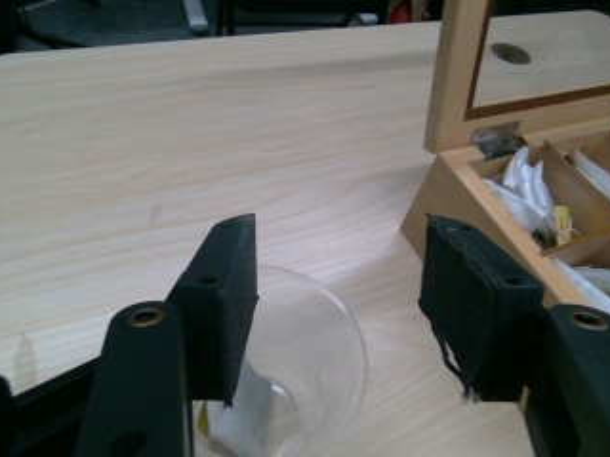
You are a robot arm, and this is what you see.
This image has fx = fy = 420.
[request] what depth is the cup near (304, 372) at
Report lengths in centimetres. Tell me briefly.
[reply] About 23.0cm from the camera.
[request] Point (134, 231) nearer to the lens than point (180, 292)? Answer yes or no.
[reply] No
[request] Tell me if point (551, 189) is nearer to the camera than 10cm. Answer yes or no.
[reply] No
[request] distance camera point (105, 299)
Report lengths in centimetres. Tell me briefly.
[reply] The depth is 24.2cm.
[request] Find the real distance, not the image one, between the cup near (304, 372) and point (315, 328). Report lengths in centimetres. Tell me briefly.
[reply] Around 2.7cm, point to point.
